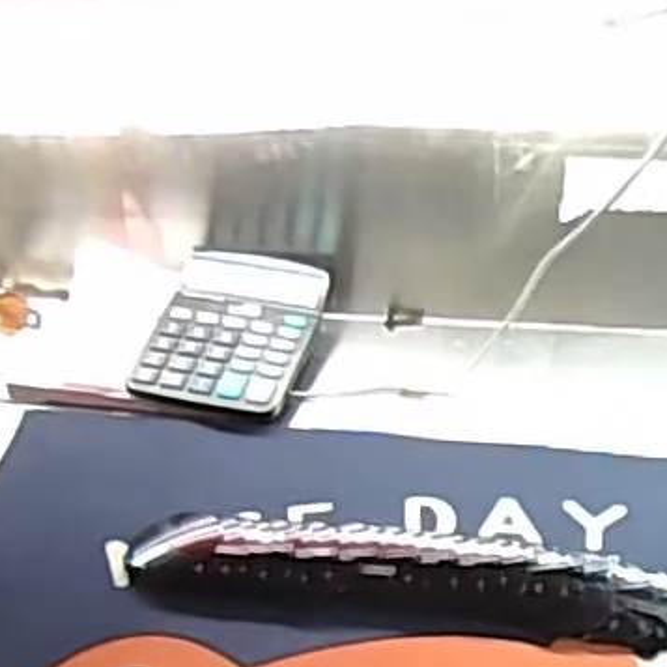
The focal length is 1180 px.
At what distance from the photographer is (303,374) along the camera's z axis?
881 mm

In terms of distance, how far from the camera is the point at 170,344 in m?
0.89

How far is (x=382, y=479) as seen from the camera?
0.79 meters

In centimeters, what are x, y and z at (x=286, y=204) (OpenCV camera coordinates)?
(-3.9, -10.5, 102.1)

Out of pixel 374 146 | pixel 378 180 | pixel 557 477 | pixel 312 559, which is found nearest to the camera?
pixel 312 559

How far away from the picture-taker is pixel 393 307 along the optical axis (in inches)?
37.56

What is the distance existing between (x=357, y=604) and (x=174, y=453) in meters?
0.20

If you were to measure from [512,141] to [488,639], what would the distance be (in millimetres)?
358

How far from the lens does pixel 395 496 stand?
76.7 centimetres

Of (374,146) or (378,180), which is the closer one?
(374,146)

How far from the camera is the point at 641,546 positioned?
2.312 ft

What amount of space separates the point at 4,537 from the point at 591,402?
1.355 ft

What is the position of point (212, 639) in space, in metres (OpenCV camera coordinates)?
(-0.072, 0.179, 0.673)

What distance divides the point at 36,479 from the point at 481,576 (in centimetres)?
30.7

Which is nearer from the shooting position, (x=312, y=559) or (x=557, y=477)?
(x=312, y=559)

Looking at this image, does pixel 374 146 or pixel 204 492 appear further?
pixel 374 146

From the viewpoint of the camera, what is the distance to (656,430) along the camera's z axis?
31.60 inches

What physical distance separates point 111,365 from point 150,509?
5.79 inches

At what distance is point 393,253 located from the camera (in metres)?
1.01

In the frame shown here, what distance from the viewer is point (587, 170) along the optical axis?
33.13 inches

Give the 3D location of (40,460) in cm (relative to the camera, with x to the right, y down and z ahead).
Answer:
(-20.0, 8.7, 79.8)

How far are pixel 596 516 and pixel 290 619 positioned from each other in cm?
20.4

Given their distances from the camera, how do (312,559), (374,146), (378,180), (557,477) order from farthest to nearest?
(378,180)
(374,146)
(557,477)
(312,559)
